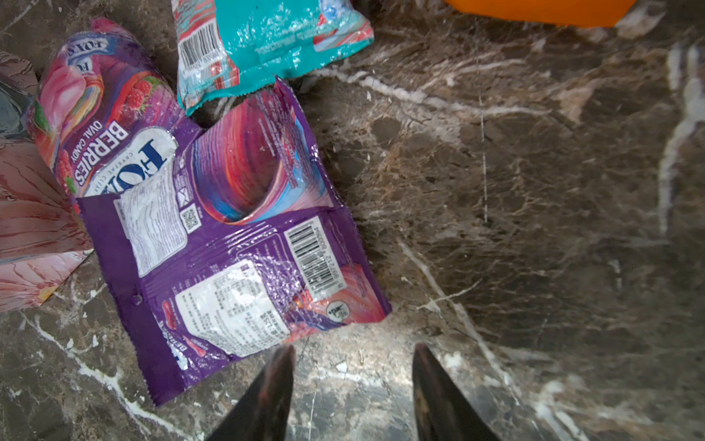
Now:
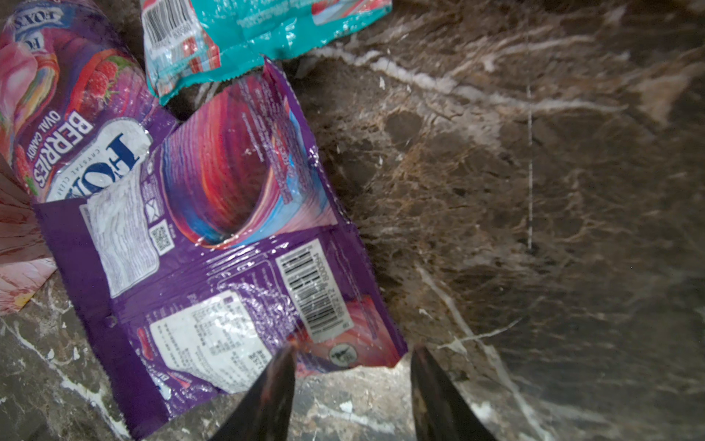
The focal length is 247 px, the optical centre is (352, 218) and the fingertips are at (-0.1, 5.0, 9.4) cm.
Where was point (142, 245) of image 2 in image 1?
[173, 225]
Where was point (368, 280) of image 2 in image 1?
[359, 252]
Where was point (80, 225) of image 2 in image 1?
[114, 216]
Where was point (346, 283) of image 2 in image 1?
[340, 251]
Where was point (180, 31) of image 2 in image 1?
[209, 57]
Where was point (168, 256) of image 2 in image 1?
[195, 233]
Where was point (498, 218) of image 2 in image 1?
[461, 199]
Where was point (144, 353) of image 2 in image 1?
[167, 323]
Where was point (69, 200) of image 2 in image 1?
[104, 195]
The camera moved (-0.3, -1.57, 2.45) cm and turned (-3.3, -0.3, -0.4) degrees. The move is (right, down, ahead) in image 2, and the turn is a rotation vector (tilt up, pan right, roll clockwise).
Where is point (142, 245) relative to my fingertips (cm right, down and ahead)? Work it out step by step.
Match in image 1: (173, 225)
Lens distortion: small
Corrected for the turn = (173, 225) rotated by (3.3, 0.3, 0.4) degrees = (175, 210)
Parallax in y = 210 - 245 = -35 px
Pixels from centre = 210 - 218 = -8 px
Depth = (focal length * move down - pixels from centre * move ahead) / parallax = (247 * (-1.57) - (-8) * 2.45) / (-35) = (-387.79 - (-19.6)) / (-35) = -368.19 / (-35) = 10.5 cm
Right of the camera = (x - centre x) * depth / focal length = (142 - 352) * 10.5 / 247 = -8.9 cm
Down from the camera = (y - centre y) * depth / focal length = (245 - 218) * 10.5 / 247 = 1.1 cm
From the fingertips = (right, down, depth) - fingertips = (-8.9, 1.1, 10.5) - (-0.1, 5.0, 9.4) = (-8.8, -3.9, 1.1) cm
Between the fingers? no
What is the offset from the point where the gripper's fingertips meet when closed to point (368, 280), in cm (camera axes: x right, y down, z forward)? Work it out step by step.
Match in image 1: (359, 252)
Lens distortion: small
Corrected for the turn = (359, 252) rotated by (3.3, 0.3, 0.4) degrees = (360, 238)
Parallax in y = 238 - 280 = -42 px
Pixels from centre = 238 - 218 = 20 px
Depth = (focal length * move down - pixels from centre * move ahead) / parallax = (247 * (-1.57) - 20 * 2.45) / (-42) = (-387.79 - 49) / (-42) = -436.79 / (-42) = 10.4 cm
Right of the camera = (x - centre x) * depth / focal length = (368 - 352) * 10.4 / 247 = 0.7 cm
Down from the camera = (y - centre y) * depth / focal length = (280 - 218) * 10.4 / 247 = 2.6 cm
From the fingertips = (right, down, depth) - fingertips = (0.7, 2.6, 10.4) - (-0.1, 5.0, 9.4) = (0.8, -2.4, 1.0) cm
Between the fingers? no
